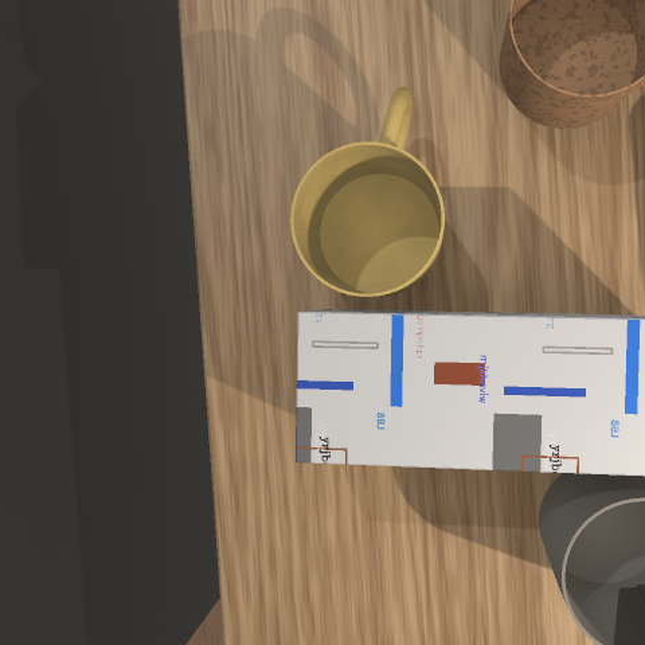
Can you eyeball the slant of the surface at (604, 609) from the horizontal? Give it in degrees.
89
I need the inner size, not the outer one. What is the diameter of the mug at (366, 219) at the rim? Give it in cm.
8
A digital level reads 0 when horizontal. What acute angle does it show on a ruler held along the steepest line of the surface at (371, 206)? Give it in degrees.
0
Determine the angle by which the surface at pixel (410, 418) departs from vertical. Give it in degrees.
90
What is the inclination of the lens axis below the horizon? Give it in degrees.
82
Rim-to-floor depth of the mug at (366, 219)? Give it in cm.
9
